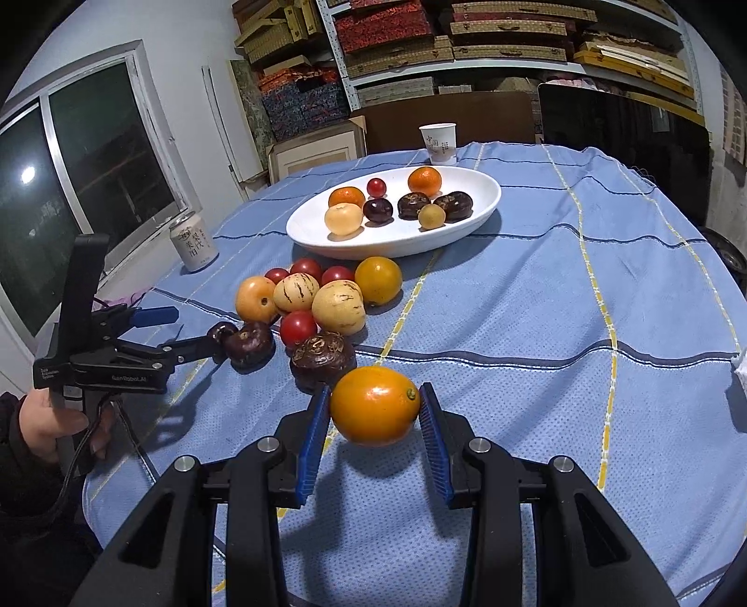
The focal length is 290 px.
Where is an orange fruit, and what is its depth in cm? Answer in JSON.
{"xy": [373, 405], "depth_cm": 10.9}
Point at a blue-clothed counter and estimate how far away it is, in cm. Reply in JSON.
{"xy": [537, 327], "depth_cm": 17.3}
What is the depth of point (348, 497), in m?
0.123
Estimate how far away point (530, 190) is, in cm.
34.5
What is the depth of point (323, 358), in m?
0.173
